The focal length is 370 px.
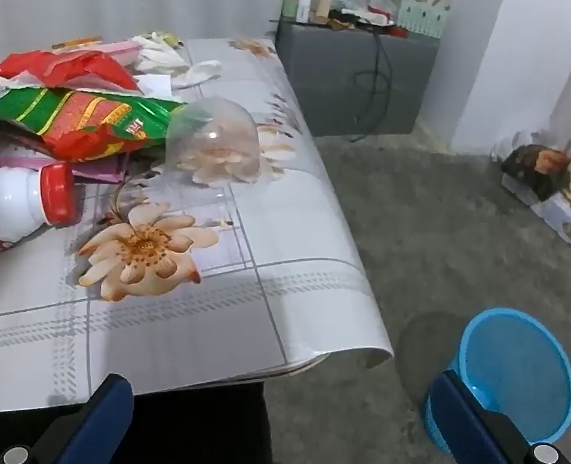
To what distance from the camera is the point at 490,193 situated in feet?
3.937

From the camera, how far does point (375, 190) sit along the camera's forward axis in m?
1.078

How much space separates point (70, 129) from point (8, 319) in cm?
12.6

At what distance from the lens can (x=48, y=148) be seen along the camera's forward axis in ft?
0.654

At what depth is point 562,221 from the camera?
42.53 inches

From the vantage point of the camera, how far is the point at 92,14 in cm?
87.2

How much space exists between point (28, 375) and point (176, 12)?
3.691 ft

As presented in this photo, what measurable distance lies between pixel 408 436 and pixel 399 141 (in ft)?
3.557

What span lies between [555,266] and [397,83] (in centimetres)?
82.3

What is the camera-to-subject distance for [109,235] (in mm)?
200

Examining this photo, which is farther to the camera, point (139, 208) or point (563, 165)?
point (563, 165)

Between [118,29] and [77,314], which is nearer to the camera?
[77,314]

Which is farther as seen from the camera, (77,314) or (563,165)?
(563,165)

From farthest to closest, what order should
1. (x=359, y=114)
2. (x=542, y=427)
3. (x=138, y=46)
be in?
(x=359, y=114), (x=542, y=427), (x=138, y=46)

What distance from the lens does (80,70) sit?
226 mm

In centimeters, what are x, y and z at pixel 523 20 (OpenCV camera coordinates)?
(85.3, -80.9, 97.4)

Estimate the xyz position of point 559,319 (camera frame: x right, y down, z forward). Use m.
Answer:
(0.784, 0.220, 0.814)

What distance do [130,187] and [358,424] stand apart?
0.551 metres

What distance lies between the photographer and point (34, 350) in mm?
147

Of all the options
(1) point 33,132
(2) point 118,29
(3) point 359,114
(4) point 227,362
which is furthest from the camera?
(3) point 359,114

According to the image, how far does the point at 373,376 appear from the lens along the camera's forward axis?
2.121 feet

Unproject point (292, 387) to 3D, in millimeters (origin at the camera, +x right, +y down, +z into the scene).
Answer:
(13, 275, 612)

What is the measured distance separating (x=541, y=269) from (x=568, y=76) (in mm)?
998
